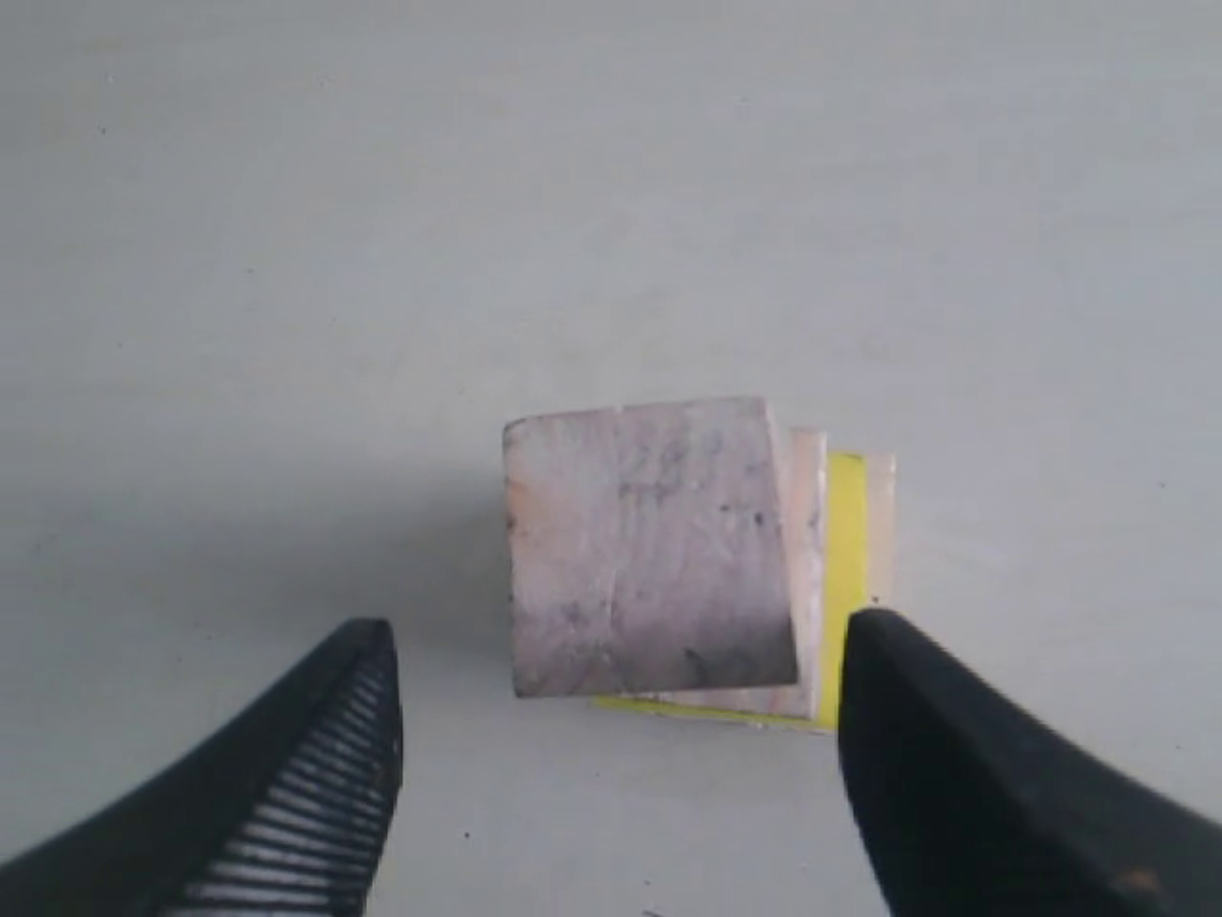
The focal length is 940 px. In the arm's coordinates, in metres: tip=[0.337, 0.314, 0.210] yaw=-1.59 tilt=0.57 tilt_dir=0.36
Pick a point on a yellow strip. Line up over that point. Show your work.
Yellow strip: pixel (846, 562)
Going straight down, the gripper lands at: (631, 679)
Offset right in the image: about 0.033 m
Offset up in the image: about 0.018 m
Image right, in the arm's axes = (cos(yaw), sin(yaw)) = (cos(-1.59), sin(-1.59)) = (-0.019, -1.000)
Image up, in the arm's axes = (-sin(yaw), cos(yaw)) = (1.000, -0.019)
Move = offset right * image right + offset up * image up = 0.033 * (-0.019, -1.000) + 0.018 * (1.000, -0.019) = (0.017, -0.033) m
New position = tip + move = (0.337, 0.314) + (0.017, -0.033) = (0.354, 0.281) m
Distance to move = sqrt(0.017^2 + (-0.033)^2) = 0.037 m
Lined up before moving (within 0.02 m)? 0.037 >= 0.02, so no
